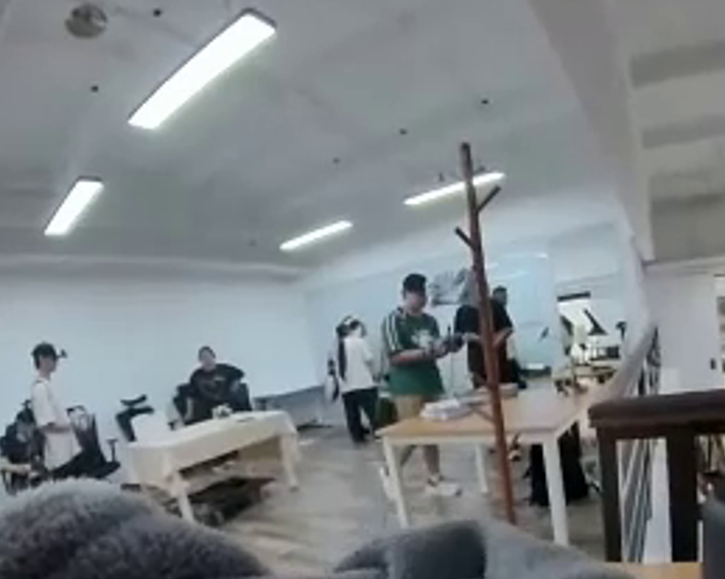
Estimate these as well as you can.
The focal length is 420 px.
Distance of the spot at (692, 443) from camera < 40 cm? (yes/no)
no
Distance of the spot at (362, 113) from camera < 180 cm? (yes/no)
no
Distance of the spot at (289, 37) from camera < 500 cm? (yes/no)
yes
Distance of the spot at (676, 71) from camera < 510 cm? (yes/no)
yes
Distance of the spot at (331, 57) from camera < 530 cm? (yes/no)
yes
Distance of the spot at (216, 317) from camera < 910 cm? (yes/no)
yes
